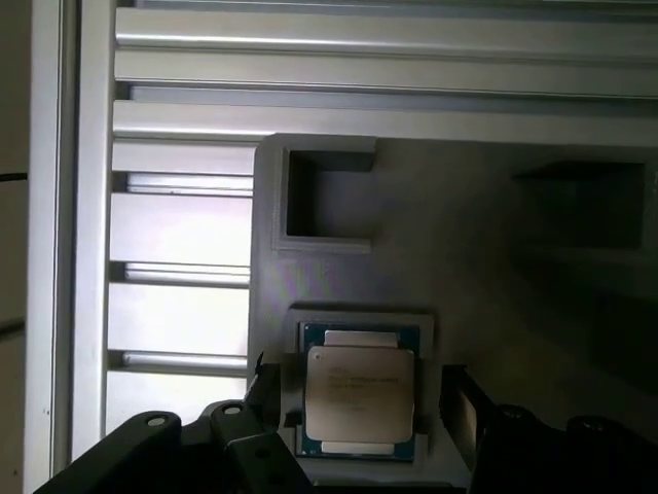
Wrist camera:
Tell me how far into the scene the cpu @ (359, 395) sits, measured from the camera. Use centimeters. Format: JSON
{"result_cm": 16.2}
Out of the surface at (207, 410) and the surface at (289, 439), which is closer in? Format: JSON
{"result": "surface at (207, 410)"}
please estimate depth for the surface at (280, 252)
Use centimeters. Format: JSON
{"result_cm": 16.9}
